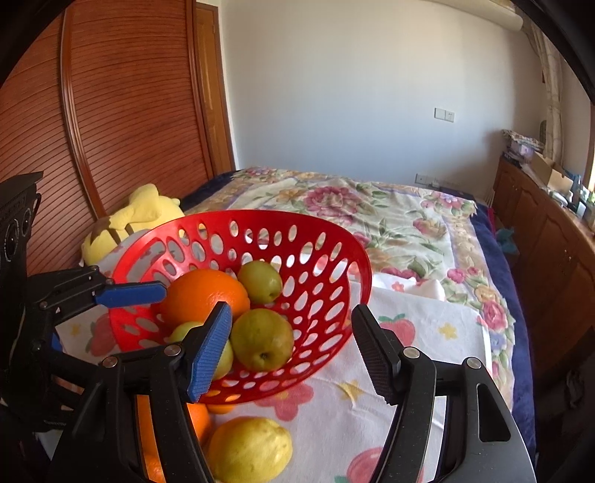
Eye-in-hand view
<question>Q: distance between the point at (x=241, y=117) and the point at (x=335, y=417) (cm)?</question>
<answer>My estimate is 232.0 cm.</answer>
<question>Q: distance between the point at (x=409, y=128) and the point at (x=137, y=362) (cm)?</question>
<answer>My estimate is 197.9 cm.</answer>
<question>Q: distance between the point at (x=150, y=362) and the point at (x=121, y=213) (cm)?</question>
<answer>My estimate is 70.0 cm.</answer>
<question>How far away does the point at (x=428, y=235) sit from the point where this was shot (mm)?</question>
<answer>797 mm from the camera.</answer>
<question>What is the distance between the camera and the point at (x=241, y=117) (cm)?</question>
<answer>Roughly 193.6 cm.</answer>
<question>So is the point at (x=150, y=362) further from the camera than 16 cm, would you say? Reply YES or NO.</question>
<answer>NO</answer>
